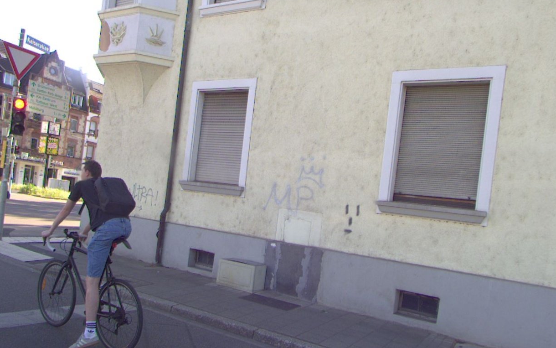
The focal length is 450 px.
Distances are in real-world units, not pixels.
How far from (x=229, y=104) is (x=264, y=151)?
4.35 feet

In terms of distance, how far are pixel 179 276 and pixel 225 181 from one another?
6.20 feet

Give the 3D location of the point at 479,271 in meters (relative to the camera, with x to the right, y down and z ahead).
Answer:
(2.73, 1.27, 6.04)

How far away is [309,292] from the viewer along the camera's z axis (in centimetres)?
715

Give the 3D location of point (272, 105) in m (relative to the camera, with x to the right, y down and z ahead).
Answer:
(-0.10, -1.15, 8.04)

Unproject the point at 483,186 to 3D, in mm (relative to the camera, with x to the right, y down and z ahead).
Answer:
(2788, 164, 6160)

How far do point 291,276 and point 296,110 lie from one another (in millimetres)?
2695

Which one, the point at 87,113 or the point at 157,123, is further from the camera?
the point at 87,113

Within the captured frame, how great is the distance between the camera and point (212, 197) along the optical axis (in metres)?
8.50

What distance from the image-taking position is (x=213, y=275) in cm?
818

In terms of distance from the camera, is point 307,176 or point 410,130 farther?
point 307,176

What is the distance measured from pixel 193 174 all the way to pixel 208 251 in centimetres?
154

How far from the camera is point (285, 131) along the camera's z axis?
7.85 metres

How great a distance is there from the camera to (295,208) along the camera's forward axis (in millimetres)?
7575

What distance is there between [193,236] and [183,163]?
145 cm

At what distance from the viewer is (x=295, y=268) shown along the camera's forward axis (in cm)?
735

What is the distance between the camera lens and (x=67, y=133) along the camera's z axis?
64129 mm

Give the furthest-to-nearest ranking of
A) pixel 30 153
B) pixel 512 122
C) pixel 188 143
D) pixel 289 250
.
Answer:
pixel 30 153, pixel 188 143, pixel 289 250, pixel 512 122

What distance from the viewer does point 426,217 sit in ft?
21.0

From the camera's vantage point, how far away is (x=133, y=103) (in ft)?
32.4

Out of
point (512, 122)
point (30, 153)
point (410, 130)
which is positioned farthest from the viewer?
point (30, 153)

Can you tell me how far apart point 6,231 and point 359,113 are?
9827mm

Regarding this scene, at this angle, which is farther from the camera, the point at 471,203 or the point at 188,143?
the point at 188,143
